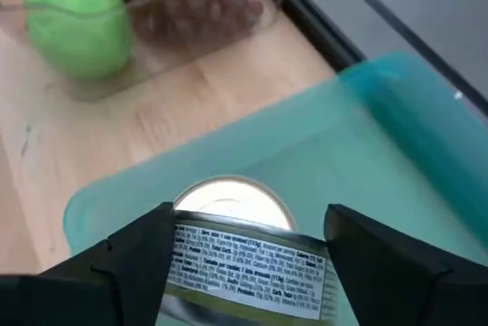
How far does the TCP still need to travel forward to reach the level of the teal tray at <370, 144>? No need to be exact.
It's 5 inches.
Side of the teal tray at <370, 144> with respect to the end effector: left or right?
Looks like right.
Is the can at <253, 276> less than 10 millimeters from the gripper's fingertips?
No.
